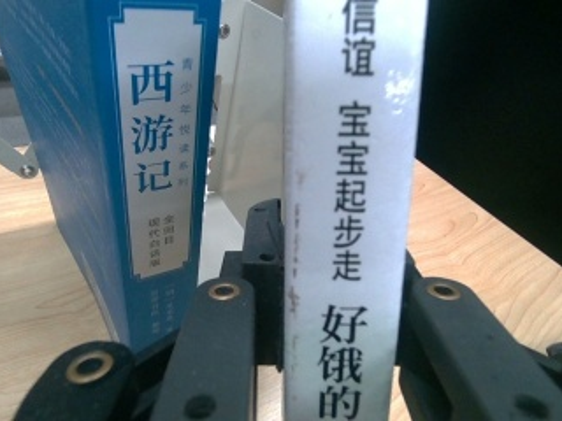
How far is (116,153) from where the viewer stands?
93 millimetres

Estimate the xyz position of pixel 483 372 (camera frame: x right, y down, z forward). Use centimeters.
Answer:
(2.9, 2.3, 5.4)

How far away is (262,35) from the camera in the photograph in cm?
25.4

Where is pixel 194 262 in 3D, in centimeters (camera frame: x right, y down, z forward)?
(-3.1, 1.9, 13.6)

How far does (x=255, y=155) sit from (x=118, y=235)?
18.7 cm

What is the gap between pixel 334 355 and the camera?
2.68 inches

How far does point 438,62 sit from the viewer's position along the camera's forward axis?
121.5cm

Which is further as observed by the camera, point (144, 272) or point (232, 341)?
point (144, 272)

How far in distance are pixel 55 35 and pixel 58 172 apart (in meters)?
0.096

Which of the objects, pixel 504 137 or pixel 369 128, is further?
pixel 504 137

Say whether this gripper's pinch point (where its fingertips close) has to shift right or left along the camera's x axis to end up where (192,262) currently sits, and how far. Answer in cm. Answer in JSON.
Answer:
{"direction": "left", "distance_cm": 3.8}

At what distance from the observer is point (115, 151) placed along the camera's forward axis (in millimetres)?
93

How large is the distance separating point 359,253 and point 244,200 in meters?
0.257

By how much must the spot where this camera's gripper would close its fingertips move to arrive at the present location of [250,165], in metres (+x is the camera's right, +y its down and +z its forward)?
(-0.031, -0.043, 0.185)

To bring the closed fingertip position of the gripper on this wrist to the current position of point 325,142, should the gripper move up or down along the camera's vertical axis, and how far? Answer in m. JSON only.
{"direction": "up", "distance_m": 0.018}

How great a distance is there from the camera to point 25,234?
27.5 cm

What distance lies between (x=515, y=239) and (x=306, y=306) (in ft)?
1.410

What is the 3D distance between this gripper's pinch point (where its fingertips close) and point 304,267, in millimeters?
49

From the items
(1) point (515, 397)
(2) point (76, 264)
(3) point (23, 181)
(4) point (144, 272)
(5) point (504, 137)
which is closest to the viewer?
(1) point (515, 397)

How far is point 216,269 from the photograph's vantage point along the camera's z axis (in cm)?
29.0

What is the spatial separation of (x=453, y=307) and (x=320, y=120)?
42mm

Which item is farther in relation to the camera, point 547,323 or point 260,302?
point 547,323

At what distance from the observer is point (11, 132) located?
4.478 feet

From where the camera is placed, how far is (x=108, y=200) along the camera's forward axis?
0.342 ft

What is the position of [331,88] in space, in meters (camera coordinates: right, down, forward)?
(0.007, -0.018, 0.056)

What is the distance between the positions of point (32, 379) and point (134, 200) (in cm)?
16.8

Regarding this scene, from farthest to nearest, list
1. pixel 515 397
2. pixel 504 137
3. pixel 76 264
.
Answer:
1. pixel 504 137
2. pixel 76 264
3. pixel 515 397
